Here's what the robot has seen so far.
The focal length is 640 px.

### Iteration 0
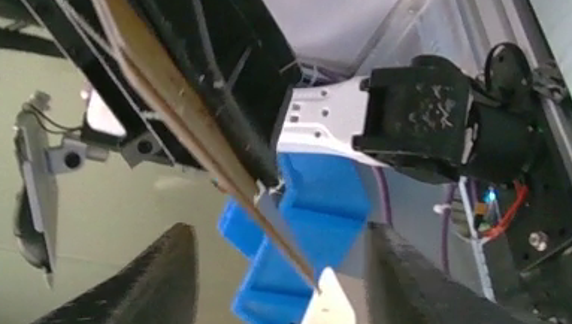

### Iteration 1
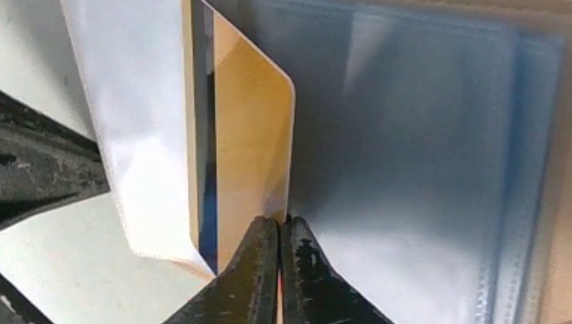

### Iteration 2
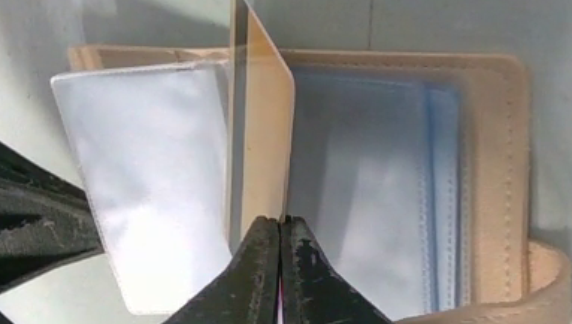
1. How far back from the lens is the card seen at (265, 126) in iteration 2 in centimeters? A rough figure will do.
17 cm
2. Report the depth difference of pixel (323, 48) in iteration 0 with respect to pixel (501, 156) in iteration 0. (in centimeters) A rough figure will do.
38 cm
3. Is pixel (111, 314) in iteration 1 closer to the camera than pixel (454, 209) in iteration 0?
yes
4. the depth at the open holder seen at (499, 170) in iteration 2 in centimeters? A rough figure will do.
14 cm
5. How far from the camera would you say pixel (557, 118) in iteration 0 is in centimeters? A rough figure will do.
52 cm
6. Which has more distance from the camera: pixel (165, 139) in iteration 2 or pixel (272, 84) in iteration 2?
pixel (165, 139) in iteration 2
